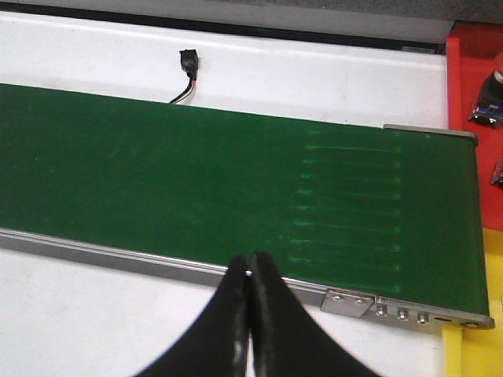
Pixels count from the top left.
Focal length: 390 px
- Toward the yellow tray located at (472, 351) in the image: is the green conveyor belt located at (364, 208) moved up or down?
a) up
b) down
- b)
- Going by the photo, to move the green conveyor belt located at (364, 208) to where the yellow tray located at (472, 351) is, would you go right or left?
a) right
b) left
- a)
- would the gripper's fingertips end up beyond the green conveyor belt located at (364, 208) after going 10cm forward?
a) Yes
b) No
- b)
